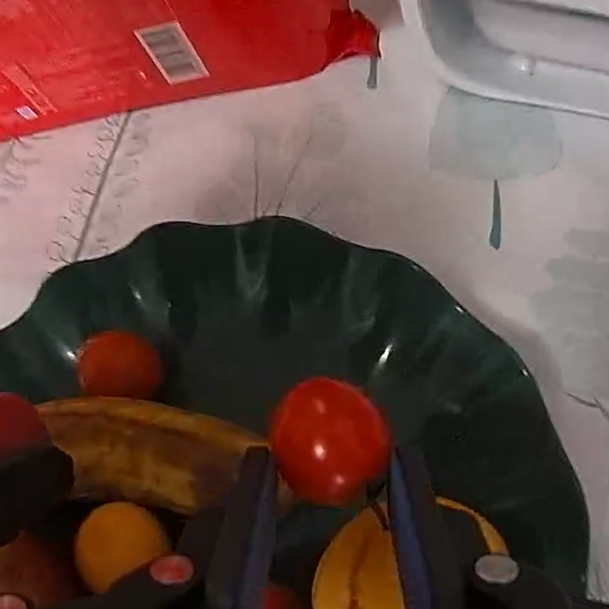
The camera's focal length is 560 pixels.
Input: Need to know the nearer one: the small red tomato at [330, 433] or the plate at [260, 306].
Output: Closer: the small red tomato
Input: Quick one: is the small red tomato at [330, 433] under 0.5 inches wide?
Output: No.
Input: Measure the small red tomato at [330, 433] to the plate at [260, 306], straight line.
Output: Roughly 8 centimetres.
